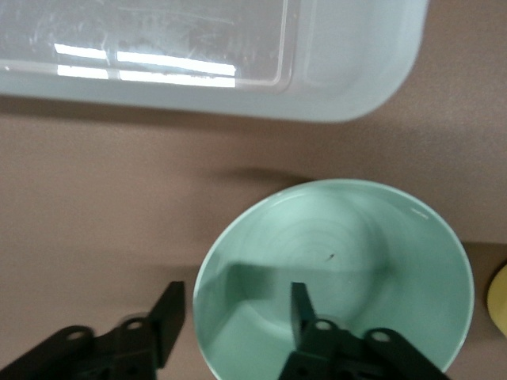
- How big is the sideways gap from the hand to the mint-green bowl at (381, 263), and which way (cm)? Round it. Format: JSON Count left as positive.
- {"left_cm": -8}
- How much distance separates the camera from the mint-green bowl (cm)? Round it. Format: JSON
- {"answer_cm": 17}
